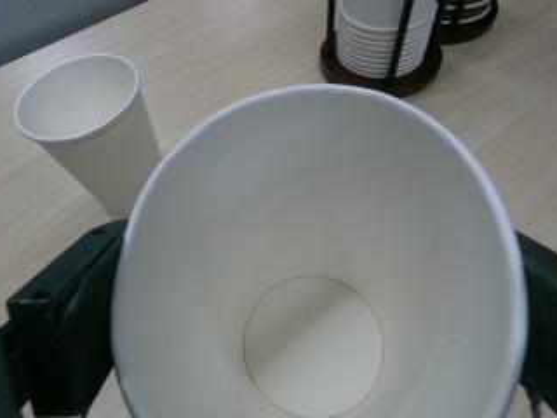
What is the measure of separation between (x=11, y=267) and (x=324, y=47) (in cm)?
31.4

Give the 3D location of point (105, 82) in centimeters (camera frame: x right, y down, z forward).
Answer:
(-11.5, -8.4, 24.5)

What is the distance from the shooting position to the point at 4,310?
24.2cm

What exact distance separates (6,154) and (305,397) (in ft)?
1.11

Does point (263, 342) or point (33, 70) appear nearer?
point (263, 342)

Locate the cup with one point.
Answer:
[314, 262]

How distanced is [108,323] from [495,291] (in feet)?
0.25

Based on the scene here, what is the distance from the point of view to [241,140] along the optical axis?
94 mm

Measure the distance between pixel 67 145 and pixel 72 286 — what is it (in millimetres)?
171

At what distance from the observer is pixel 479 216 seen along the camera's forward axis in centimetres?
7.6

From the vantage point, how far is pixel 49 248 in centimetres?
26.7

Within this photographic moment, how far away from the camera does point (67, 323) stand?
0.06 meters

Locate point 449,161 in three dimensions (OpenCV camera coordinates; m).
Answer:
(0.036, -0.010, 0.080)

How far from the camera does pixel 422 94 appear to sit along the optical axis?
0.32 metres

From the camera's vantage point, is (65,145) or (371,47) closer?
(65,145)

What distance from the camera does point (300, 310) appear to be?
6.33 inches

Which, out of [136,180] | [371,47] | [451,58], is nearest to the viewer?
[136,180]

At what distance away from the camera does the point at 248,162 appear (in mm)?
99
